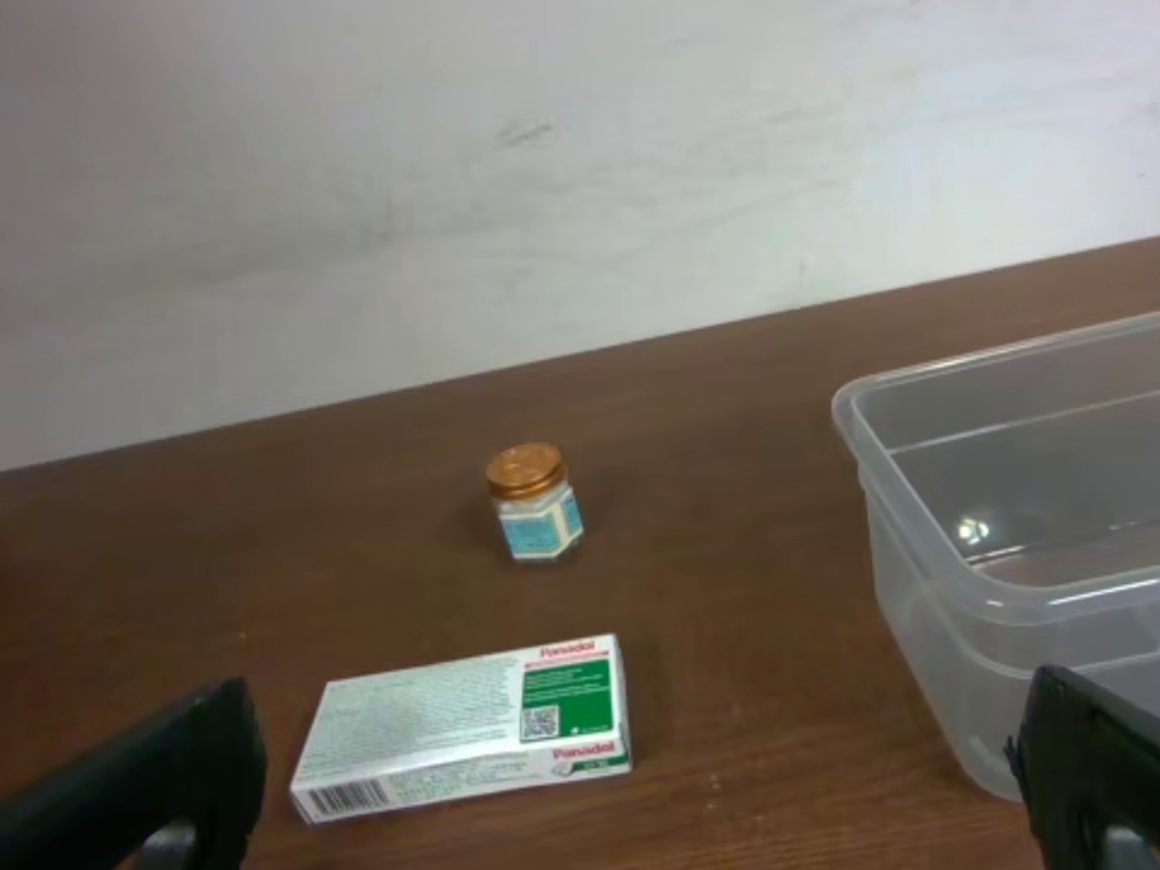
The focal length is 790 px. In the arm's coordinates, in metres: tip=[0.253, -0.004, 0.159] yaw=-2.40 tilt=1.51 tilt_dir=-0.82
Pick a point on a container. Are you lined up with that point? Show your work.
Container: at (1141, 474)
Where the gripper would land if it went straight down: below the picture
Gap right in the picture ≈ 0.183 m
Gap up in the picture ≈ 0.207 m
Picture right, in the arm's axes = (cos(yaw), sin(yaw)) = (cos(-2.40), sin(-2.40)) = (-0.737, -0.675)
Picture up, in the arm's axes = (-sin(yaw), cos(yaw)) = (0.675, -0.737)
Move = gap right × picture right + gap up × picture up = 0.183 × (-0.737, -0.675) + 0.207 × (0.675, -0.737) = (0.005, -0.276) m
Goal = tip + move = (0.253, -0.004) + (0.005, -0.276) = (0.258, -0.280) m
Length of the move = √(0.005² + (-0.276)²) = 0.276 m
Lined up (within 0.02 m)? 0.276 ≥ 0.02, so no
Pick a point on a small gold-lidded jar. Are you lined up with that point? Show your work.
Small gold-lidded jar: at (530, 482)
Where the gripper would land if it went straight down: below the picture
Gap right in the picture ≈ -0.082 m
Gap up in the picture ≈ 0.260 m
Picture right, in the arm's axes = (cos(yaw), sin(yaw)) = (cos(-2.40), sin(-2.40)) = (-0.737, -0.675)
Picture up, in the arm's axes = (-sin(yaw), cos(yaw)) = (0.675, -0.737)
Move = gap right × picture right + gap up × picture up = -0.082 × (-0.737, -0.675) + 0.260 × (0.675, -0.737) = (0.236, -0.136) m
Goal = tip + move = (0.253, -0.004) + (0.236, -0.136) = (0.489, -0.140) m
Length of the move = √(0.236² + (-0.136)²) = 0.272 m
Lined up (within 0.02 m)? 0.272 ≥ 0.02, so no
